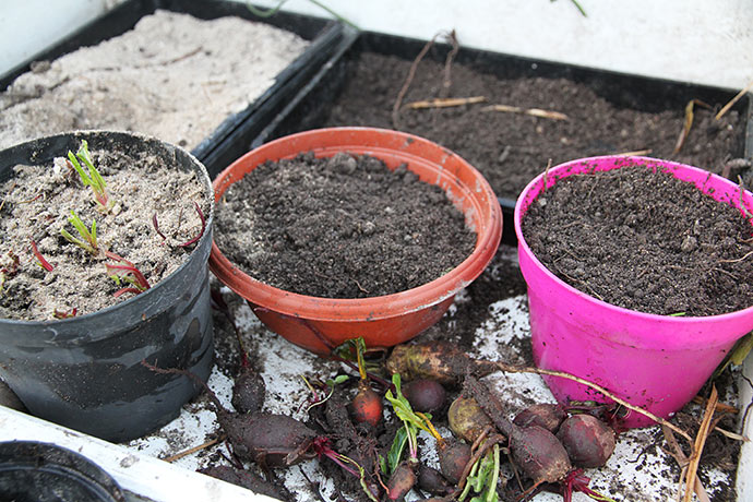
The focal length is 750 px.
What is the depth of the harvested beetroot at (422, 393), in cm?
63.1
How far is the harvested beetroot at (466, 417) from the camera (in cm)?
60.2
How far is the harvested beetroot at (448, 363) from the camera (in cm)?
65.0
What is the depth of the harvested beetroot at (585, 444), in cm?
58.7
